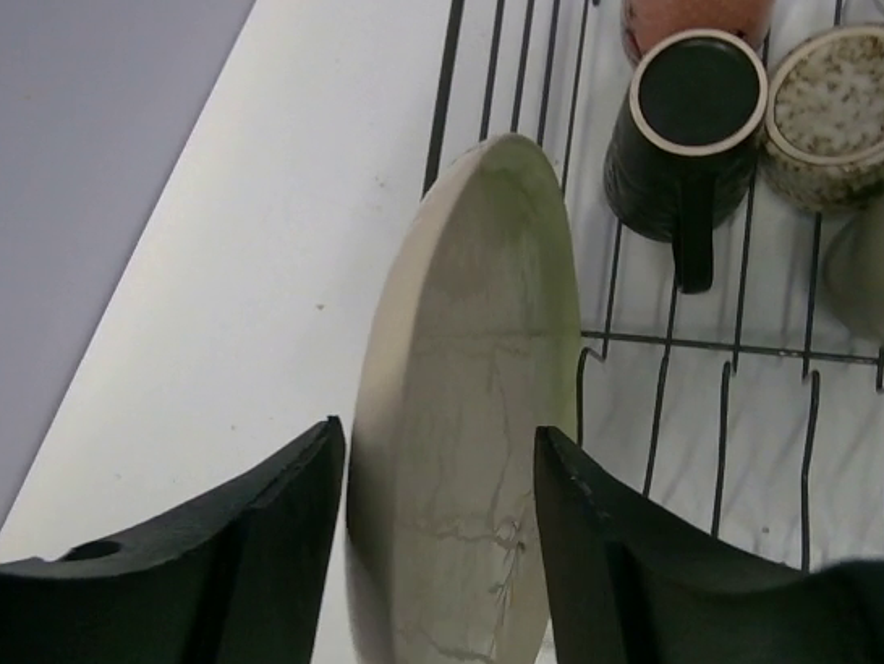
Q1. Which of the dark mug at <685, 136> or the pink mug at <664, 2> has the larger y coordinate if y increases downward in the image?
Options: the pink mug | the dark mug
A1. the dark mug

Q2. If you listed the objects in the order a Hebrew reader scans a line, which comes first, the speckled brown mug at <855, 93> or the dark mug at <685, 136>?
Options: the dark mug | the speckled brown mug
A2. the speckled brown mug

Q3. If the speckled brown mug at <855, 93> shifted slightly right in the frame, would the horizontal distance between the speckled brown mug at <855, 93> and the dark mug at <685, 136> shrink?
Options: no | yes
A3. no

